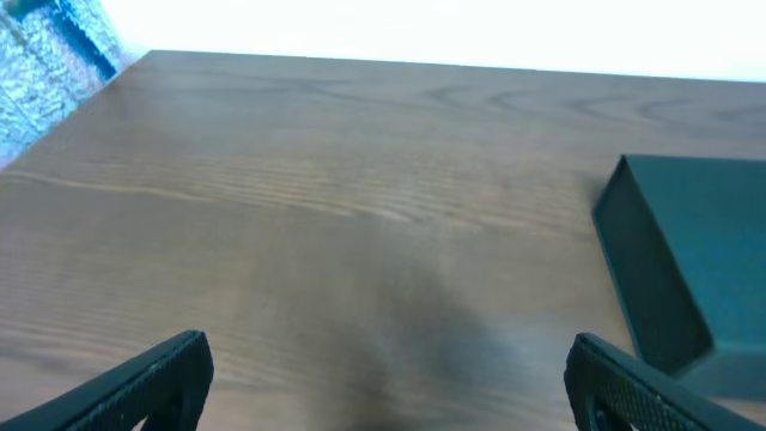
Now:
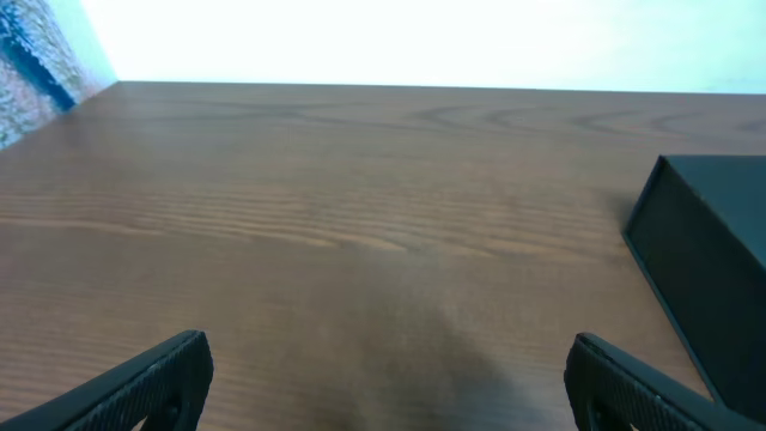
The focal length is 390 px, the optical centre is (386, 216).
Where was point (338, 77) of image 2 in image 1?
[355, 50]
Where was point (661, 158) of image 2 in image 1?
[623, 157]
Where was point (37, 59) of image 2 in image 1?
[84, 32]
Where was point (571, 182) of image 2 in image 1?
[557, 165]
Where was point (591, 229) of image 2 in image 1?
[567, 208]
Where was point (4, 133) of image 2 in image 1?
[62, 102]
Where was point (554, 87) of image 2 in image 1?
[557, 67]
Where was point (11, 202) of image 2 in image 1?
[84, 169]
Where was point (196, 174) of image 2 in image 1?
[235, 147]
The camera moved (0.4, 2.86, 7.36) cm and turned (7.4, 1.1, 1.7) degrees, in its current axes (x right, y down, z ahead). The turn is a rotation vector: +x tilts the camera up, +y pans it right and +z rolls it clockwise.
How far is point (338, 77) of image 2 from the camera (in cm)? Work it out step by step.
Same point in image 1: (355, 50)
Lens distortion: small
Without the rotation = (355, 50) rotated by (-7.4, -1.1, -1.7) degrees = (345, 107)
Parallax in y = 107 - 77 = 30 px
Pixels from centre = 107 - 216 = -109 px
Depth = (focal length * move down - pixels from centre * move ahead) / parallax = (390 * 2.86 - (-109) * 7.36) / 30 = (1115.4 - (-802.24)) / 30 = 1917.64 / 30 = 63.9 cm
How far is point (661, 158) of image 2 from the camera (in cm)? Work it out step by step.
Same point in image 1: (623, 157)
Lens distortion: small
Without the rotation = (623, 157) rotated by (-7.4, -1.1, -1.7) degrees = (609, 201)
Parallax in x = 609 - 661 = -52 px
Pixels from centre = 609 - 386 = 223 px
Depth = (focal length * move right - pixels from centre * move ahead) / parallax = (390 * 0.4 - 223 * 7.36) / (-52) = (156 - 1641.28) / (-52) = -1485.28 / (-52) = 28.6 cm
